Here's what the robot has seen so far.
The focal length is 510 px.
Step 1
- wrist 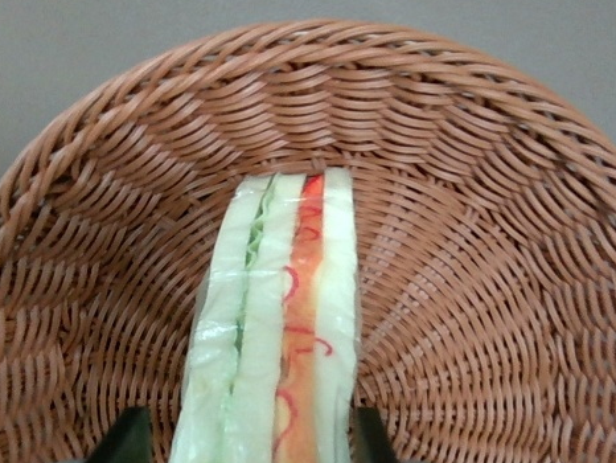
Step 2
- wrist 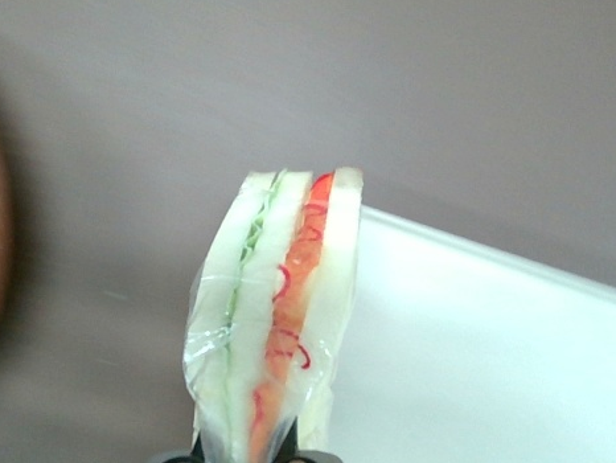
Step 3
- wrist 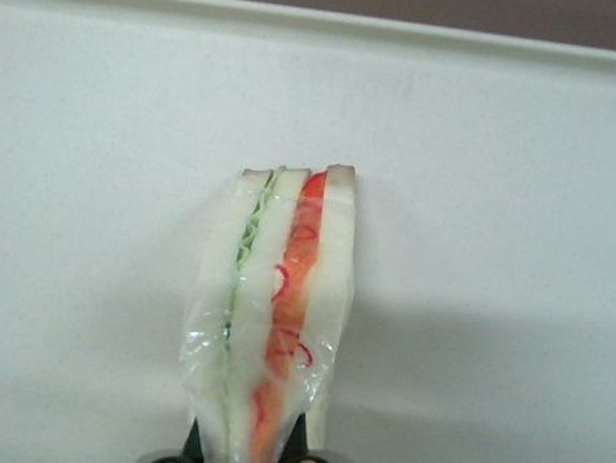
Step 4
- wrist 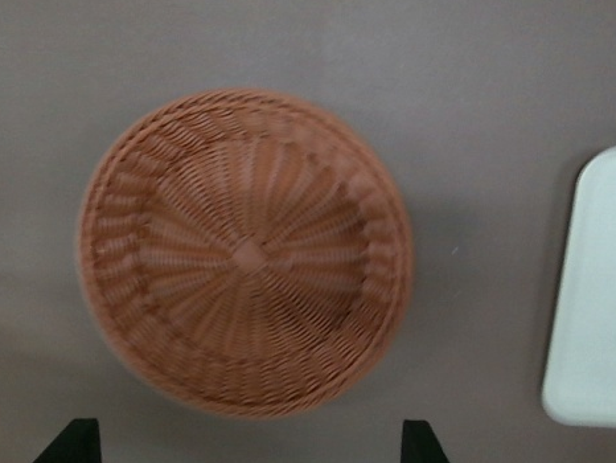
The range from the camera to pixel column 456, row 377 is 50.8 cm.
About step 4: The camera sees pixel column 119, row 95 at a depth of 47.4 cm.
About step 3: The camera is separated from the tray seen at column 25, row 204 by 20.7 cm.
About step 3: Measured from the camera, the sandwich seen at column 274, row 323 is 14.1 cm away.
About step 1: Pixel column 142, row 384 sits 22.6 cm from the camera.
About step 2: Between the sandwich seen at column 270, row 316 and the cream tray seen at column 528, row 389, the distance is 25.4 cm.
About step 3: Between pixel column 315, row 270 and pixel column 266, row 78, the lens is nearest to pixel column 315, row 270.
